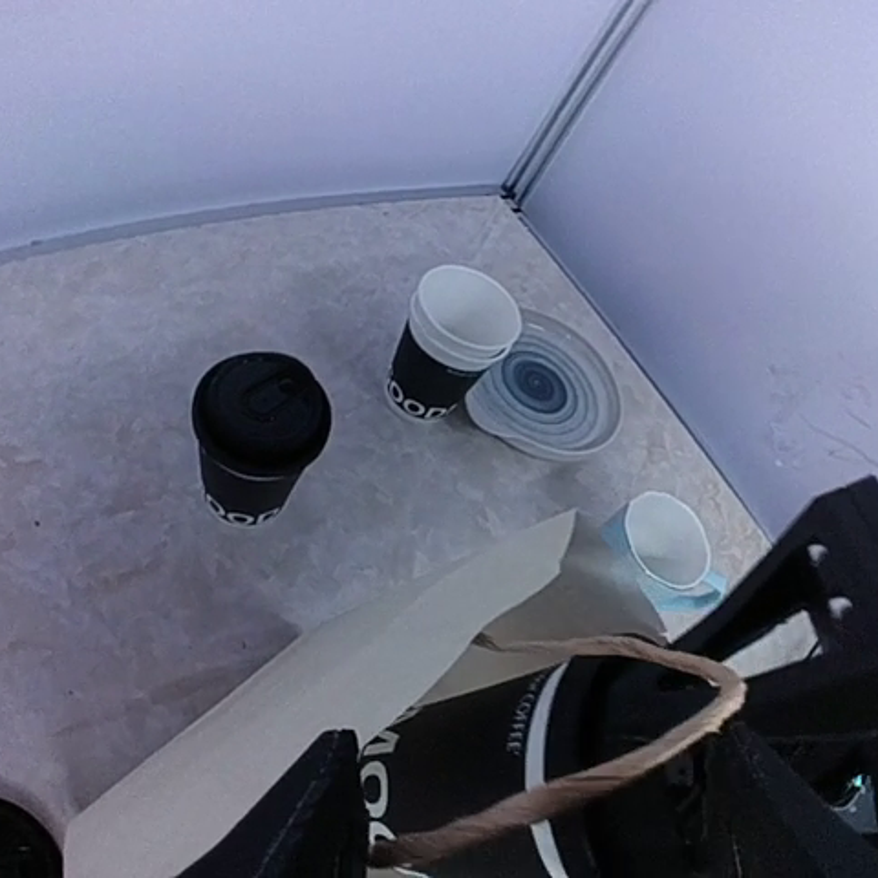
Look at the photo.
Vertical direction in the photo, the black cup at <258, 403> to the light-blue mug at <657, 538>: down.
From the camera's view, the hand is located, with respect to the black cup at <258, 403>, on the right.
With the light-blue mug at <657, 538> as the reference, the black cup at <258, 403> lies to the left in the picture.
